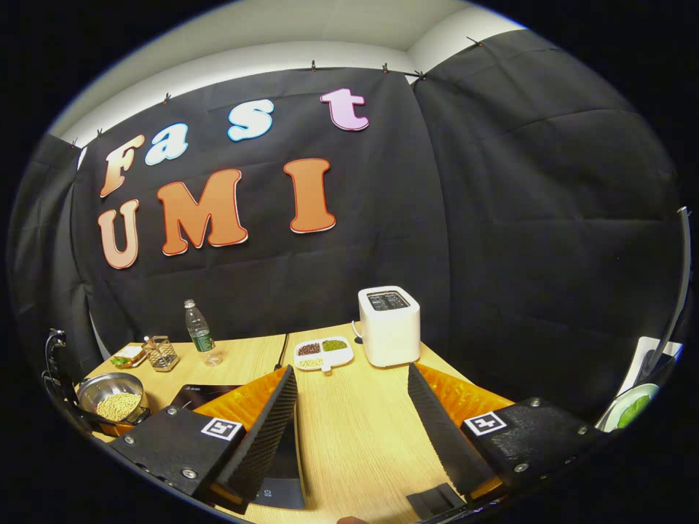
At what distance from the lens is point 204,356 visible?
53.6 cm

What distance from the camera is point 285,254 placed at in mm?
821

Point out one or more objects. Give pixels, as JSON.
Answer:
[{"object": "pot", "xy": [111, 397]}]

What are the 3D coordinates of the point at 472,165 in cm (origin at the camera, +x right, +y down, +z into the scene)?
(48.0, -42.9, 74.7)

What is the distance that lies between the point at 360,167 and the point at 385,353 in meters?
0.76

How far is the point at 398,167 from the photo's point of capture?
0.88 m

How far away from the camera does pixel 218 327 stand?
0.79 meters

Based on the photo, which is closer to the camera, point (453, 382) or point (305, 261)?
point (453, 382)

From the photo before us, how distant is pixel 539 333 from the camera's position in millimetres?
535

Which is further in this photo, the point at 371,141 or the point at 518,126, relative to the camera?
the point at 371,141

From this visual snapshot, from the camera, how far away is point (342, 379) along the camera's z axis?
459 millimetres

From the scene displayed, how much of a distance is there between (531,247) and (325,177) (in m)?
0.78

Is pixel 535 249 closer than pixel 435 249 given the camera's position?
Yes

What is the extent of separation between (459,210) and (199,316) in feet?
3.33

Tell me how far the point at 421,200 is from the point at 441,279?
390 mm

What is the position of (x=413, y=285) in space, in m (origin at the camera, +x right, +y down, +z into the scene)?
(0.262, 0.110, 0.930)

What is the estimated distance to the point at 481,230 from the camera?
0.77m

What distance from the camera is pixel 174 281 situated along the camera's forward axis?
2.394 feet
